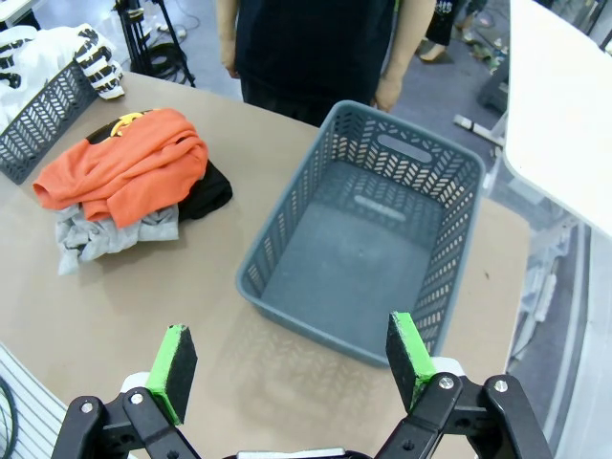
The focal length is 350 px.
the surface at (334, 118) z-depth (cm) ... 45.1
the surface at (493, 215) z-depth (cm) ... 53.8
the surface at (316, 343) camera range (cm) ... 44.4
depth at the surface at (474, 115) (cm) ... 185.5
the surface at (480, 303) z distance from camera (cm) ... 47.4
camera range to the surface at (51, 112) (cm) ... 51.1
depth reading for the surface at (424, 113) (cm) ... 181.6
